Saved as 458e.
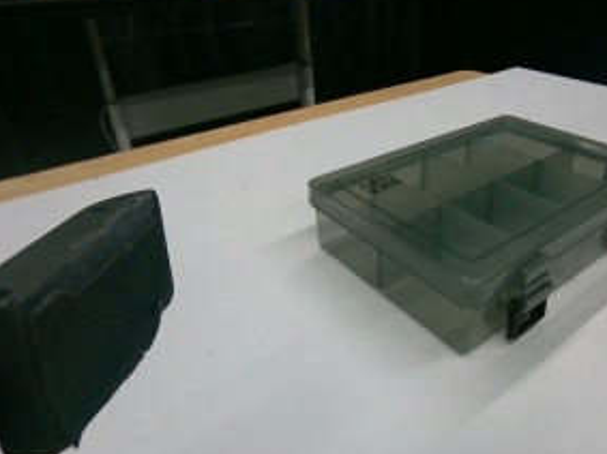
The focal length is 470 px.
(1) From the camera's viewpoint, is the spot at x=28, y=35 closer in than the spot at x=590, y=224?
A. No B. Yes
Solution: A. No
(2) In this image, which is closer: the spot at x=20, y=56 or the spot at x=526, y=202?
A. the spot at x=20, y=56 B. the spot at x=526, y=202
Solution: B. the spot at x=526, y=202
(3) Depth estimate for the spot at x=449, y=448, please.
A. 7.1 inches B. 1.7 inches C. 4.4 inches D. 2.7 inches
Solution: A. 7.1 inches
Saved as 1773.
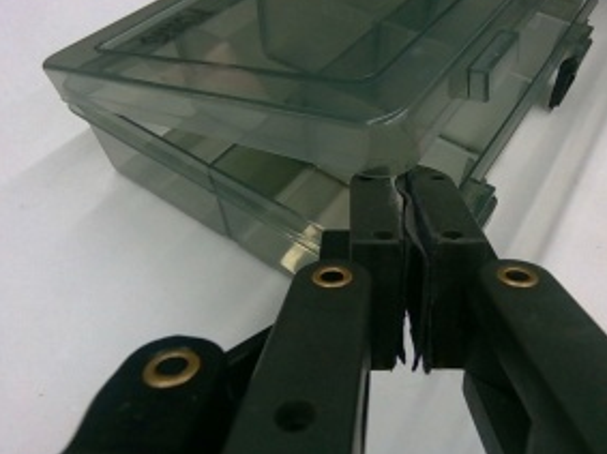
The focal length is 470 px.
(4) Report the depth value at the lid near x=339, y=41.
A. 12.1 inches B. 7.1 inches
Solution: B. 7.1 inches
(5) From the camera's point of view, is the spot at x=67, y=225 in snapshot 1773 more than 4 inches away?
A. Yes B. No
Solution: A. Yes
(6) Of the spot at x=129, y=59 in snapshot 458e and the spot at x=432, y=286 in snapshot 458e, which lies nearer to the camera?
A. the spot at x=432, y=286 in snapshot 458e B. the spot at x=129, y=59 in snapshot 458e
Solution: A. the spot at x=432, y=286 in snapshot 458e
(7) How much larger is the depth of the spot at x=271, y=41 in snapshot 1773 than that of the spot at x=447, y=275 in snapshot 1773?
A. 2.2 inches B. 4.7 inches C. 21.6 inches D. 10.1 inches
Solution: B. 4.7 inches
